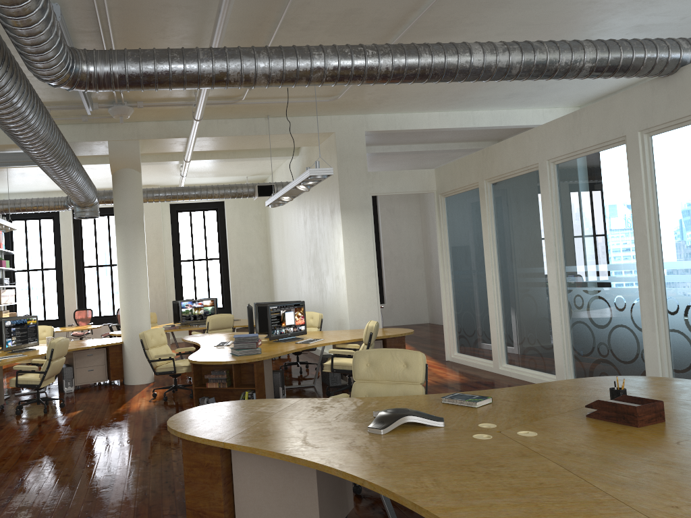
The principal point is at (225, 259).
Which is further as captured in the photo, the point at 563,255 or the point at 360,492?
the point at 563,255

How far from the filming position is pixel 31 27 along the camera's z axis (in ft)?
12.5

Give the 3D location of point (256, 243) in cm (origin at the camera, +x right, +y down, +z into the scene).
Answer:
(89, -46, 1725)

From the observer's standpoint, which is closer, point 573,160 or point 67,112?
point 573,160

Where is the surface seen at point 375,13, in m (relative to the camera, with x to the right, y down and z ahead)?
(1.60, -2.64, 6.42)

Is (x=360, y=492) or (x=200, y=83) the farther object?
(x=200, y=83)

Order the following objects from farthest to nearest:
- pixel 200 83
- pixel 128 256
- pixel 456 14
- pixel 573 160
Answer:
pixel 128 256
pixel 573 160
pixel 456 14
pixel 200 83

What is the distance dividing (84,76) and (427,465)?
3893 millimetres

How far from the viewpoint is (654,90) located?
5.97 metres

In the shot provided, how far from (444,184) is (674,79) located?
4663 mm

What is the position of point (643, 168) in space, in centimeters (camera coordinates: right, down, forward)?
(432, -94, 619)

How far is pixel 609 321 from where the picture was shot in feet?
22.5

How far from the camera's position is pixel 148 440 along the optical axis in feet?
21.3

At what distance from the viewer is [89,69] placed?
4953 mm

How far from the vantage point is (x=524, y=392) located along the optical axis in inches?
170

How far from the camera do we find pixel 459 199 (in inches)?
394

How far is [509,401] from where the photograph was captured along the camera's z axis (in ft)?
13.3

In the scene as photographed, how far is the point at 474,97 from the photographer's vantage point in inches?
391

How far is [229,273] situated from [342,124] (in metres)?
7.58

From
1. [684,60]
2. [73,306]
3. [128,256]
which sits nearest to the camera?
[684,60]

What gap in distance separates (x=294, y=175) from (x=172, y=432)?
33.8 ft

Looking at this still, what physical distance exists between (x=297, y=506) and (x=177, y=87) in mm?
3474

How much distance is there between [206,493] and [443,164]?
47.5ft
